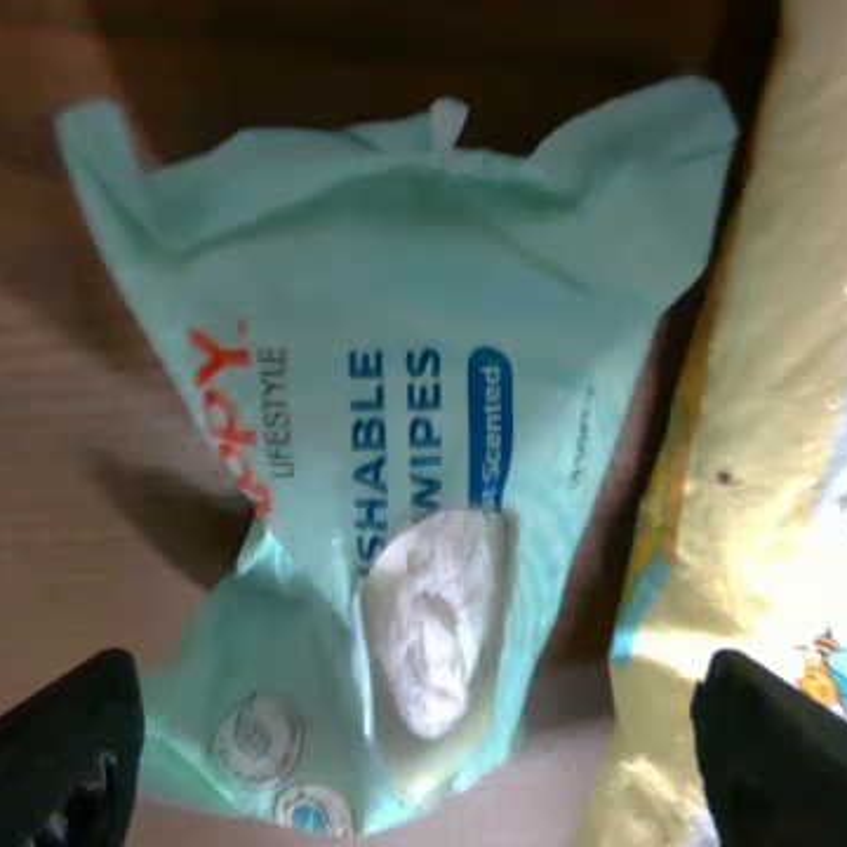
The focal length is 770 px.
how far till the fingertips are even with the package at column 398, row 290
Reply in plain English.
It's 5mm.

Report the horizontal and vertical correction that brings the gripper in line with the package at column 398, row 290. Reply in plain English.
You'd go 0mm left and 50mm up.

